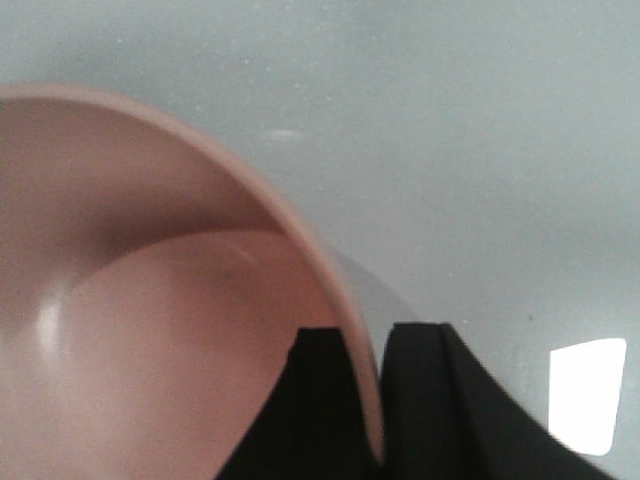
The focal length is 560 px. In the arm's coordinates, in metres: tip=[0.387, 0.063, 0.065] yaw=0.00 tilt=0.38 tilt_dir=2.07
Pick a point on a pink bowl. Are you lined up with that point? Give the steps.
Pink bowl: pixel (164, 278)
Spot straight below the gripper: (377, 371)
Offset right in the picture ≈ -0.065 m
Offset up in the picture ≈ 0.015 m
Picture right, in the arm's axes = (cos(yaw), sin(yaw)) = (cos(0.00), sin(0.00)) = (1.000, 0.000)
Picture up, in the arm's axes = (-sin(yaw), cos(yaw)) = (0.000, 1.000)
Move = offset right * picture right + offset up * picture up = -0.065 * (1.000, 0.000) + 0.015 * (0.000, 1.000) = (-0.065, 0.015) m
New position = tip + move = (0.387, 0.063) + (-0.065, 0.015) = (0.322, 0.078) m
Length of the move = sqrt((-0.065)^2 + 0.015^2) = 0.067 m
Lined up (within 0.02 m)? 0.067 >= 0.02, so no
